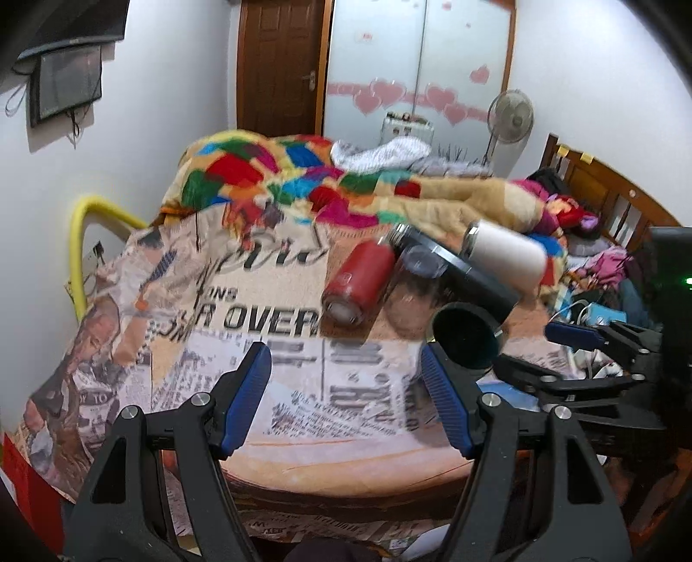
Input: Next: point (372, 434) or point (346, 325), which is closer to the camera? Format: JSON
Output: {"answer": "point (372, 434)"}
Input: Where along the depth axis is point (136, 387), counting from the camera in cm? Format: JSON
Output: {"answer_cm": 25.0}
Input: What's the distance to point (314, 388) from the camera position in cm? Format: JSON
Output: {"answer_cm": 25.5}
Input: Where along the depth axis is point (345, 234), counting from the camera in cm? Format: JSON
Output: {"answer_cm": 59.3}
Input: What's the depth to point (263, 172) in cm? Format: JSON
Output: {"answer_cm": 74.7}
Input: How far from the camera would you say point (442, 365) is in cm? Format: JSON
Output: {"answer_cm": 9.1}
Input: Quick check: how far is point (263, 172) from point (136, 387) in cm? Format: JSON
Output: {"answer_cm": 68.7}
